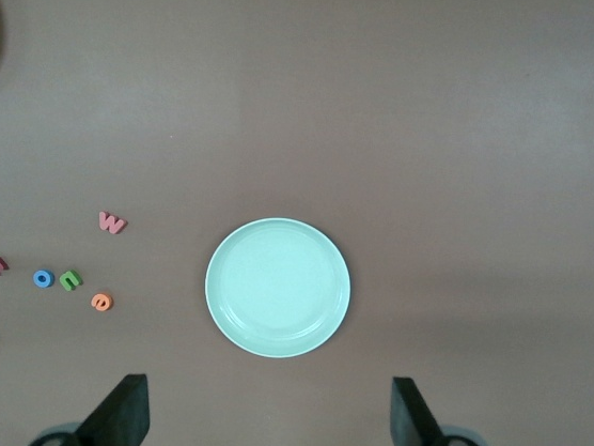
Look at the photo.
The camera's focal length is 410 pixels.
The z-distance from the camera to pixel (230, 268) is 579 millimetres.
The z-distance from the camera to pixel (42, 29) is 555 millimetres.
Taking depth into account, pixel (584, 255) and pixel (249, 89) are 511 millimetres apart.
